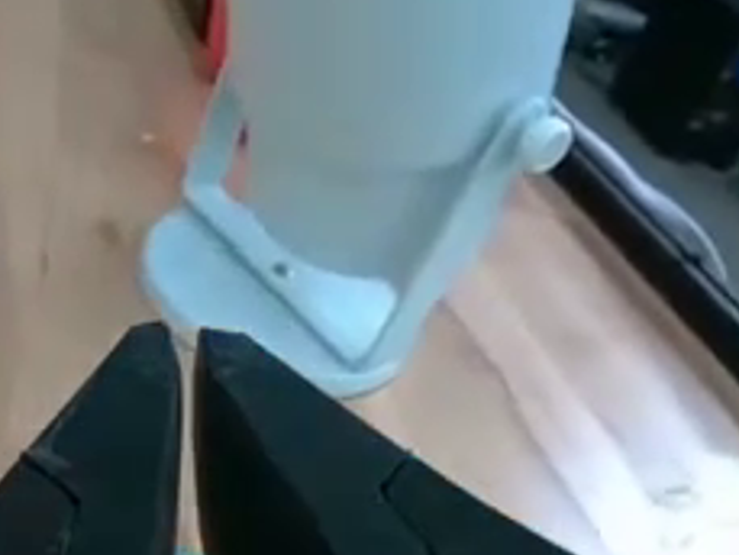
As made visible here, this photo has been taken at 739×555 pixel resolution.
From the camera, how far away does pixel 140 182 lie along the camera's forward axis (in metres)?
0.441

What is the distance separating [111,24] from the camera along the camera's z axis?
0.580m

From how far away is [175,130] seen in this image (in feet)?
1.626

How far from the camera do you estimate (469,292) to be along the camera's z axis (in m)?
0.478

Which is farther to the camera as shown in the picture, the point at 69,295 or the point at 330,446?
the point at 69,295

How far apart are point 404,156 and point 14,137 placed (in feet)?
0.631

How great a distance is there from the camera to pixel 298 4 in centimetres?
29.0

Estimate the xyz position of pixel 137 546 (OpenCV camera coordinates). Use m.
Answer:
(-0.014, 0.016, 0.063)

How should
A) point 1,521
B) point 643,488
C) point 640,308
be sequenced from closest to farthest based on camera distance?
point 1,521, point 643,488, point 640,308

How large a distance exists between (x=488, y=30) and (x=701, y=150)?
3.567 metres

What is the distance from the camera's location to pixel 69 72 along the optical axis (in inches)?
19.91

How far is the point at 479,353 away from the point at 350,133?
0.150 meters

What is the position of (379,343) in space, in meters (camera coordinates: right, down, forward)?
(0.001, 0.022, 0.371)

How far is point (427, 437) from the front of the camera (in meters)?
0.378

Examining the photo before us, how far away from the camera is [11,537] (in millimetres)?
62

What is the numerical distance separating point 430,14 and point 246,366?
0.678 feet

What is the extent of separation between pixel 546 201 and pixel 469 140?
0.918ft

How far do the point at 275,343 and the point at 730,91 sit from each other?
3.464 metres

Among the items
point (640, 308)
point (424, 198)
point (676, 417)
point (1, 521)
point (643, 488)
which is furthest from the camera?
point (640, 308)

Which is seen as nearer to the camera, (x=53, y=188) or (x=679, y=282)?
(x=53, y=188)

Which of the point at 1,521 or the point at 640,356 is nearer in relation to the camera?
the point at 1,521

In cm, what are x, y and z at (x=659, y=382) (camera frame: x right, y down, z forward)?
(11.4, 4.2, 47.9)

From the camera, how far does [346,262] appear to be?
0.369 meters
